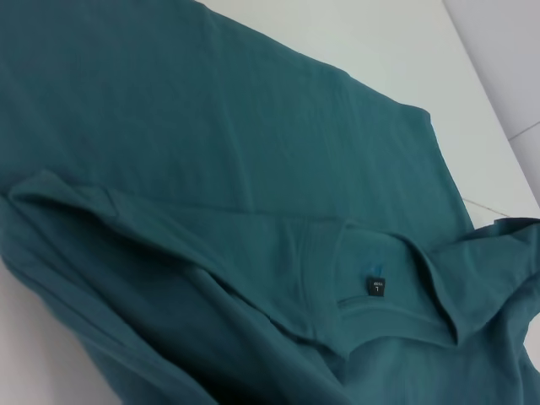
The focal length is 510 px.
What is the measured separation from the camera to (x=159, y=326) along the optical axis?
0.257m

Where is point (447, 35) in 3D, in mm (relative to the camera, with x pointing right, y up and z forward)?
(337, 316, 957)

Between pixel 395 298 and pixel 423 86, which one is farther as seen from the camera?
pixel 423 86

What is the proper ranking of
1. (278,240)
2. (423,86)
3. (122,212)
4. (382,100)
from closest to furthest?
(122,212) → (278,240) → (382,100) → (423,86)

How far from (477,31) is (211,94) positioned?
0.797 metres

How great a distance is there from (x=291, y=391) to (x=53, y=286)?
0.130 m

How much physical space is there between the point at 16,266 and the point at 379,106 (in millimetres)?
441

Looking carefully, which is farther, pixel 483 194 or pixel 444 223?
pixel 483 194

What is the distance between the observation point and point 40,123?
0.270 meters

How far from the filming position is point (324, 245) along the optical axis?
1.241ft

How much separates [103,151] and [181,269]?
0.080 meters

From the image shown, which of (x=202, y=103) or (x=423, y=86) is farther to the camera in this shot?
(x=423, y=86)

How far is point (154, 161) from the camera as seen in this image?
12.27 inches

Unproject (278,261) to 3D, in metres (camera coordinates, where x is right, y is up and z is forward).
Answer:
(0.009, -0.037, 0.340)

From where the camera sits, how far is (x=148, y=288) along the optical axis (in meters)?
0.263

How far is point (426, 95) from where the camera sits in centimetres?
72.0

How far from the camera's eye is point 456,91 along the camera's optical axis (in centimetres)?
82.6

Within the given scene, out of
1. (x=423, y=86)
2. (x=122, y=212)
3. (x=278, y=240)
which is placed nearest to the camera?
(x=122, y=212)

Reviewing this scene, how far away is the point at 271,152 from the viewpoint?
39.6 cm

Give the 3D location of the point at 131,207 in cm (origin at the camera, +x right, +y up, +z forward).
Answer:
(-7.2, -0.1, 27.8)

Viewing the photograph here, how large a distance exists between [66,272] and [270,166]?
185 millimetres

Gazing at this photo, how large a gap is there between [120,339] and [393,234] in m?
0.277

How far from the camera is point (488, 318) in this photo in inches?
19.15
